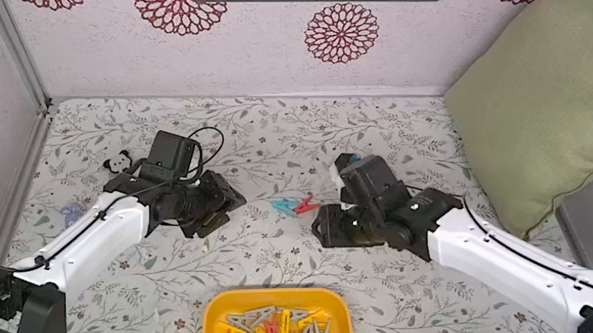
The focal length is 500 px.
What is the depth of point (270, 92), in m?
1.268
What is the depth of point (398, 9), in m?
1.112
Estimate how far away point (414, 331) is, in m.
0.877
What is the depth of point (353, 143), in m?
1.155
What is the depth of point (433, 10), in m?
1.111
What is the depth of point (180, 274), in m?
0.950
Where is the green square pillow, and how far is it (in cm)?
(569, 97), 87.0 cm
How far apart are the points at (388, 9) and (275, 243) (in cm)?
57.4
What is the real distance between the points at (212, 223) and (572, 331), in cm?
49.4
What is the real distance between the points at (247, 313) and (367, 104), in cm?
61.0
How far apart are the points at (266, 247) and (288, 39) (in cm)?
48.4
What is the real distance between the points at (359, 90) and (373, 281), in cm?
52.1
